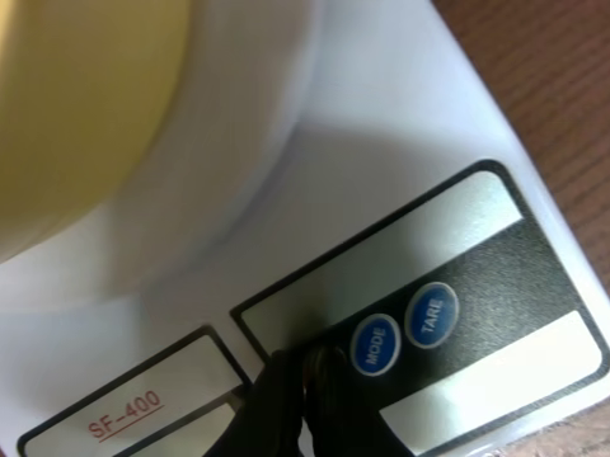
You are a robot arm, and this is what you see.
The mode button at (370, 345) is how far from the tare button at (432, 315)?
Approximately 15 mm.
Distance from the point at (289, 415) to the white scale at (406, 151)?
Approximately 56 mm.
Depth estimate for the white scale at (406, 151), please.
Approximately 84 mm.
